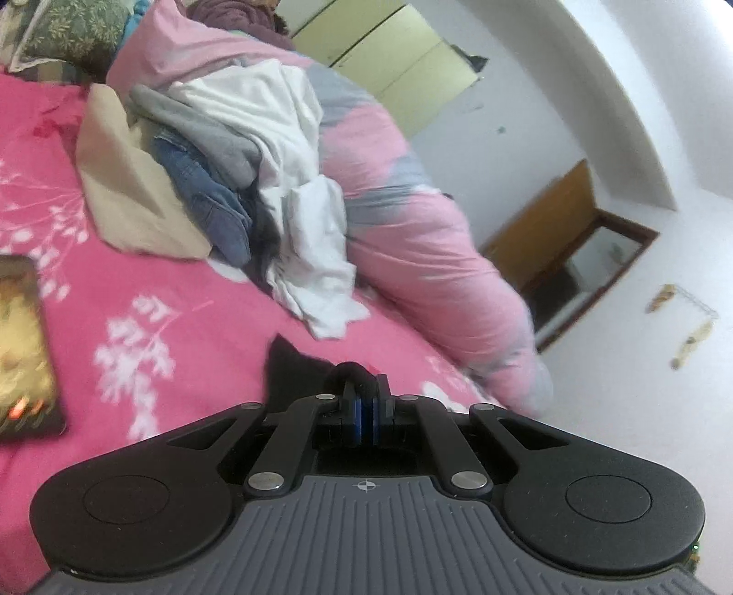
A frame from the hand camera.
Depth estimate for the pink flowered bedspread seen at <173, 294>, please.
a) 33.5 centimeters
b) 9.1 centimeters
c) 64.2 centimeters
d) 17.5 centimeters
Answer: a
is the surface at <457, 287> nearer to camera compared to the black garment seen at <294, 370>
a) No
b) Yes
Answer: a
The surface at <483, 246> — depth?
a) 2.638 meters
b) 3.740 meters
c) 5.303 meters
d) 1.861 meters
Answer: a
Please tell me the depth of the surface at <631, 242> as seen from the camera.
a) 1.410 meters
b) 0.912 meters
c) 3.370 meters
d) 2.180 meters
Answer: d
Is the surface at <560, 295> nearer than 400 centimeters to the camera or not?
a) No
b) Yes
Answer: b
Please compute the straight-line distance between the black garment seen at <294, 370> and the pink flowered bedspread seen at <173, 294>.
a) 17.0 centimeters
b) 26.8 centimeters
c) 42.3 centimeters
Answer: a
